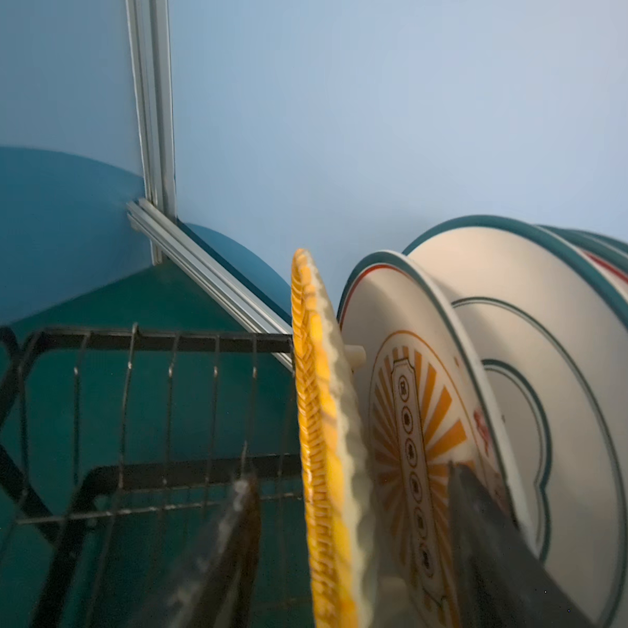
For the cream plate @ [542, 293] to come late in a sideways sweep across the picture, which side should the sweep start on, right or left?
Answer: Left.
To set a cup down right next to the cream plate @ [542, 293], which side of the image should it go on, right or left?
Answer: Right.
